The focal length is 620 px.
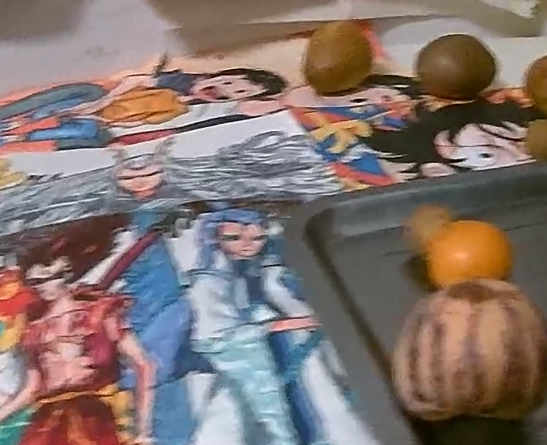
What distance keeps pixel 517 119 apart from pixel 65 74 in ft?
1.257

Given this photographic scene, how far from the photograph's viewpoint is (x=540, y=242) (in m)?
0.284

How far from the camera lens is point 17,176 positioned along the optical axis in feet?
1.207

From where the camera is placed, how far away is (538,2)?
58.1 centimetres

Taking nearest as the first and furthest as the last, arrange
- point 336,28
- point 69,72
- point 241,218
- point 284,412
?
point 284,412 < point 241,218 < point 336,28 < point 69,72

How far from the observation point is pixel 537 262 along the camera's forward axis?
0.883ft

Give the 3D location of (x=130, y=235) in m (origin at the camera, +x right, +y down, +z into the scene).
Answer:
(-0.070, 0.005, 0.297)

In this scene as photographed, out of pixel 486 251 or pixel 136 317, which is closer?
pixel 486 251

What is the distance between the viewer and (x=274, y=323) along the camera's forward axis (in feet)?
0.816

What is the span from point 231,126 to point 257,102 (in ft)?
0.182

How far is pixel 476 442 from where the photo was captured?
0.185m

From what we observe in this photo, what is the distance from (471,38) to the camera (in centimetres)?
45.1

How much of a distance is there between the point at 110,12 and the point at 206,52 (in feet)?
0.318

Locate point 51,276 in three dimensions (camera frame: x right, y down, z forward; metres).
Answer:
(-0.103, 0.022, 0.271)

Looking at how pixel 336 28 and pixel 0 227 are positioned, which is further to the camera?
pixel 336 28

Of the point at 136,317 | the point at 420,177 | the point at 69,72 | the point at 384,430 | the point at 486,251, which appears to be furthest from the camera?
the point at 69,72

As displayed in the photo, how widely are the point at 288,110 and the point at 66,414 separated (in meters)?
0.275

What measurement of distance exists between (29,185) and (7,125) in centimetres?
13.3

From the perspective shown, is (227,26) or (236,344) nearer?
(236,344)

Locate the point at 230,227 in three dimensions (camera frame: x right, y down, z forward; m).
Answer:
(-0.021, 0.002, 0.303)

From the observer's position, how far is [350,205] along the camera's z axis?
306mm

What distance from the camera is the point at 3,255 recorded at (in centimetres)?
28.5

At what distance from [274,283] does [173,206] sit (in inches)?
3.41
